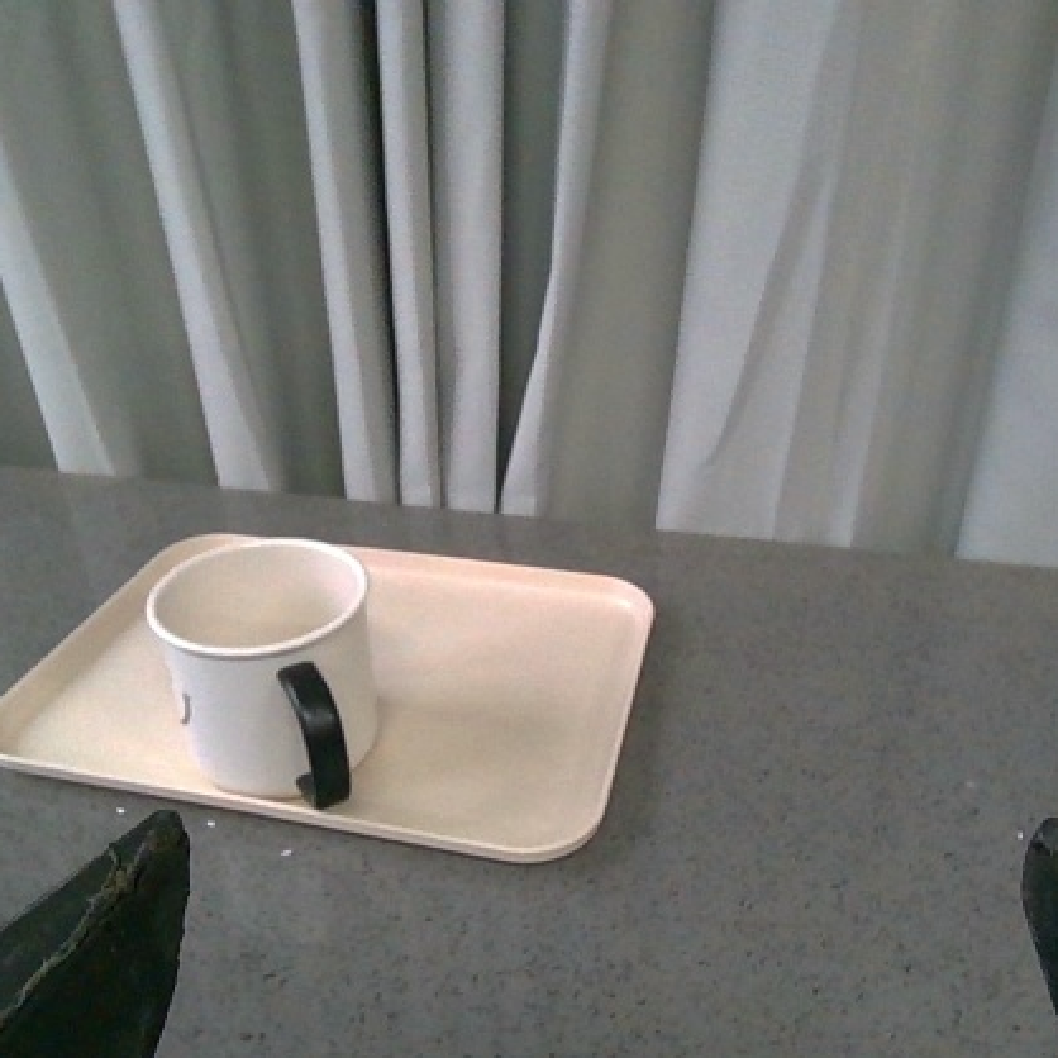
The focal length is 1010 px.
Sweeping your gaze up the frame from its lower edge, which would you notice first, the handle or the mug?
the handle
Sliding the mug straight sideways out of the frame, which way is the longer trip, left or right?
right
